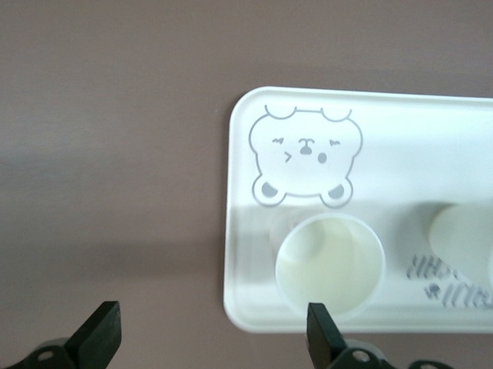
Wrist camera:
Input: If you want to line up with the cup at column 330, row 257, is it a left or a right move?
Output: Right.
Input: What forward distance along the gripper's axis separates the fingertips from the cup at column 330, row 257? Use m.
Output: Approximately 0.135 m.
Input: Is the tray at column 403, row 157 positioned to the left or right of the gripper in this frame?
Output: Should be right.
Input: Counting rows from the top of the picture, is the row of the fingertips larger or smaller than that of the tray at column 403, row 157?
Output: The row number is larger for the fingertips.
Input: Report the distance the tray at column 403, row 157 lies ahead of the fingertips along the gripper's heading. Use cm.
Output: The tray at column 403, row 157: 13.5 cm.
